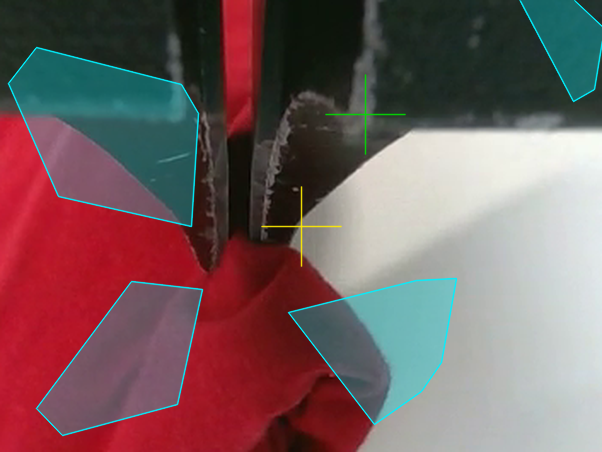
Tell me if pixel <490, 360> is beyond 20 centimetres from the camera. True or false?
false
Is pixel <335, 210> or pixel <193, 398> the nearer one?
pixel <193, 398>
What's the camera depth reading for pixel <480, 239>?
17.2 centimetres
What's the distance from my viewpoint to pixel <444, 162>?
18.9 centimetres
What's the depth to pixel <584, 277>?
15.3 centimetres
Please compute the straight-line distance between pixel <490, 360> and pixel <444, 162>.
5.8 centimetres
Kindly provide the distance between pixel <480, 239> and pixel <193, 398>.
8.1 centimetres
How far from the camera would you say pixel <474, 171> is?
18.2 centimetres
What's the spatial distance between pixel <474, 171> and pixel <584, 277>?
4.2 centimetres
